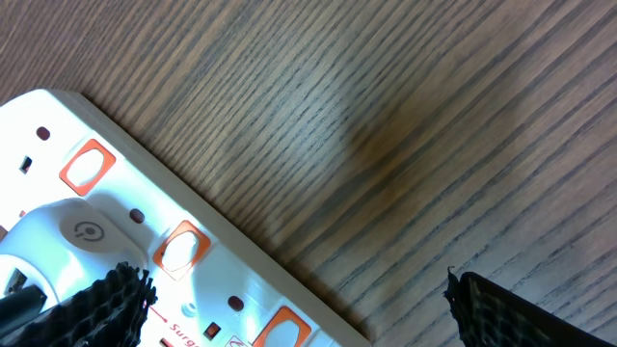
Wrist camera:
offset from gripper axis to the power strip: 2.9 centimetres to the left, 3.0 centimetres down
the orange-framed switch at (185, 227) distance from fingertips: 6.2 centimetres
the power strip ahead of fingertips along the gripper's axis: 2.0 centimetres
